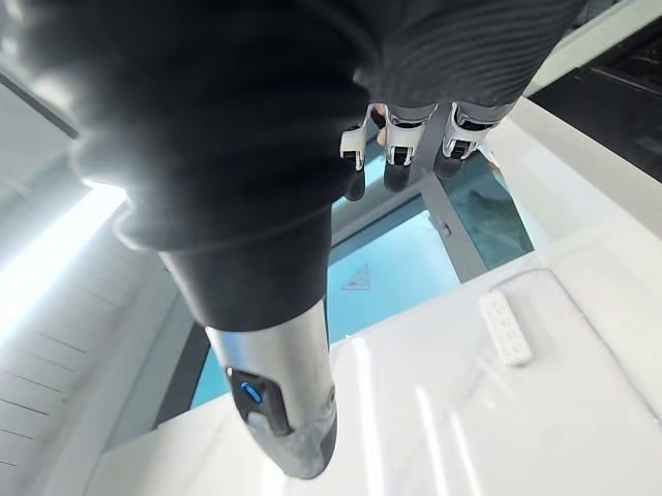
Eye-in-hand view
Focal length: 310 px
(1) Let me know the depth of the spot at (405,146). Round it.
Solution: About 17 centimetres.
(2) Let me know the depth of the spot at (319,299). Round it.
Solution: About 6 centimetres.
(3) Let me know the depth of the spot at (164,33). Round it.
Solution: About 4 centimetres.
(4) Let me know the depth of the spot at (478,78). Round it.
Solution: About 8 centimetres.
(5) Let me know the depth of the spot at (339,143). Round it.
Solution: About 6 centimetres.
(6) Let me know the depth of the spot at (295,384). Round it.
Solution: About 7 centimetres.
